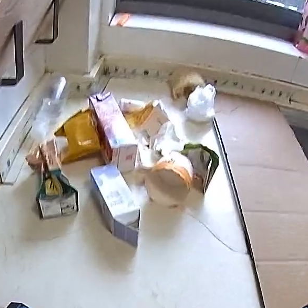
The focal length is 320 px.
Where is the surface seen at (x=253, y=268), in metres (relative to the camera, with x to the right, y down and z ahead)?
(0.120, 0.134, 0.357)

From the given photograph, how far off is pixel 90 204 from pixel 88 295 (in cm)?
12.9

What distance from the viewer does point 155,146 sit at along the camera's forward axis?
0.474 metres

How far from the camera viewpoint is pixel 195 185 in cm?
45.9

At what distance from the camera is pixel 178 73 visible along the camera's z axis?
67.7cm

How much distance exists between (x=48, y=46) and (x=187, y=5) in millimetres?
368

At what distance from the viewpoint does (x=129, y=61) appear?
69.7 centimetres

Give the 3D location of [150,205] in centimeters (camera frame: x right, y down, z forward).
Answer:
(-0.5, 6.7, 42.2)

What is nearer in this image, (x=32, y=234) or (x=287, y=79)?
(x=32, y=234)

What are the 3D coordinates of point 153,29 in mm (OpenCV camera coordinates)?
(-2, -269, 661)

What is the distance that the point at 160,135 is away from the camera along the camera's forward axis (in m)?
0.500

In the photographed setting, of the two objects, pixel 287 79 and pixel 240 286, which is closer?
pixel 240 286

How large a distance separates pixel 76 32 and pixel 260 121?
1.269ft

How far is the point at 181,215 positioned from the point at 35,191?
20.0 cm

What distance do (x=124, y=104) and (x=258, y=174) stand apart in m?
0.256

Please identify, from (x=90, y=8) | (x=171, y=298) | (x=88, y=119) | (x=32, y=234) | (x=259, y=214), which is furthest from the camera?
(x=90, y=8)

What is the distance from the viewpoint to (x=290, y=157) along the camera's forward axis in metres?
0.535

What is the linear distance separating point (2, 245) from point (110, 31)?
1.629 ft

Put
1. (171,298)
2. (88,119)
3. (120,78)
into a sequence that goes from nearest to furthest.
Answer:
1. (171,298)
2. (88,119)
3. (120,78)

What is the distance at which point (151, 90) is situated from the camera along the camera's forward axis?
2.194 ft

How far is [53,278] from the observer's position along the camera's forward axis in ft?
1.058

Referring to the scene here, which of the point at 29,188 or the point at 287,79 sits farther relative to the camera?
the point at 287,79

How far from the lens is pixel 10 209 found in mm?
390
